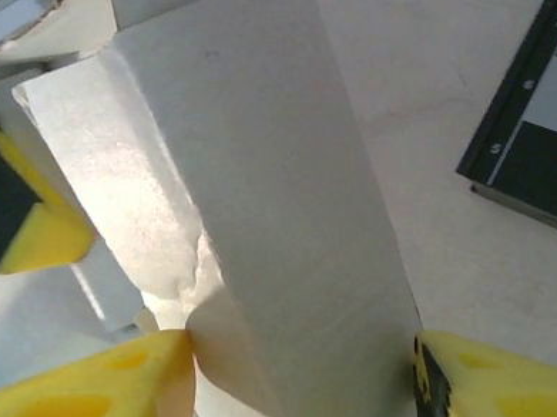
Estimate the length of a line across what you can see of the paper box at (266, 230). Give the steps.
True span ≈ 4.4 cm
Edge pixels: (130, 277), (380, 192)
Span in pixels = √((380 − 130)² + (277 − 192)²) = 264 px
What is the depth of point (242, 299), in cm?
7.7
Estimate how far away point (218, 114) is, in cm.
7.3
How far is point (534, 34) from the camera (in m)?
0.309
